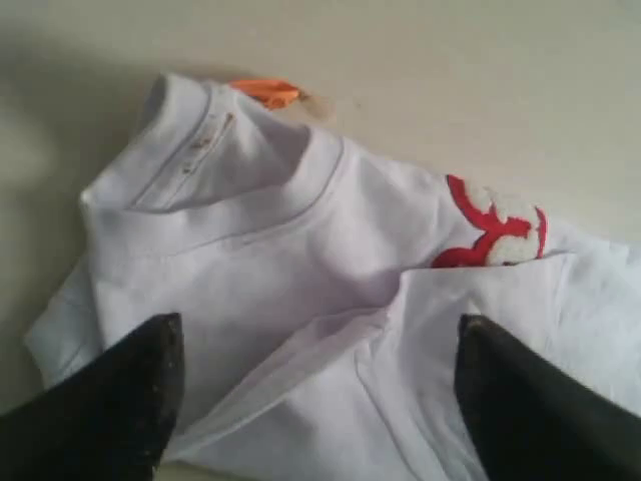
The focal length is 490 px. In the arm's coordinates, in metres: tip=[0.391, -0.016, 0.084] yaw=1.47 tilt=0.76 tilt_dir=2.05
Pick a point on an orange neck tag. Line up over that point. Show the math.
Orange neck tag: at (266, 92)
Spot straight below the gripper: (166, 304)
Offset right in the image ≈ 0.051 m
Offset up in the image ≈ 0.096 m
Image right, in the arm's axes = (cos(yaw), sin(yaw)) = (cos(1.47), sin(1.47)) = (0.101, 0.995)
Image up, in the arm's axes = (-sin(yaw), cos(yaw)) = (-0.995, 0.101)
Move = offset right × image right + offset up × image up = 0.051 × (0.101, 0.995) + 0.096 × (-0.995, 0.101) = (-0.090, 0.060) m
Target = tip + move = (0.391, -0.016) + (-0.090, 0.060) = (0.301, 0.044) m
Length of the move = √((-0.090)² + 0.060²) = 0.108 m
Lined up before moving (within 0.02 m)? 0.108 ≥ 0.02, so no
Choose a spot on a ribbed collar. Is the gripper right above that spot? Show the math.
Ribbed collar: at (230, 200)
Spot straight below the gripper: (166, 304)
Offset right in the image ≈ 0.030 m
Offset up in the image ≈ 0.043 m
Image right, in the arm's axes = (cos(yaw), sin(yaw)) = (cos(1.47), sin(1.47)) = (0.101, 0.995)
Image up, in the arm's axes = (-sin(yaw), cos(yaw)) = (-0.995, 0.101)
Move = offset right × image right + offset up × image up = 0.030 × (0.101, 0.995) + 0.043 × (-0.995, 0.101) = (-0.040, 0.034) m
Target = tip + move = (0.391, -0.016) + (-0.040, 0.034) = (0.351, 0.018) m
Length of the move = √((-0.040)² + 0.034²) = 0.052 m
Lined up (within 0.02 m)? 0.052 ≥ 0.02, so no
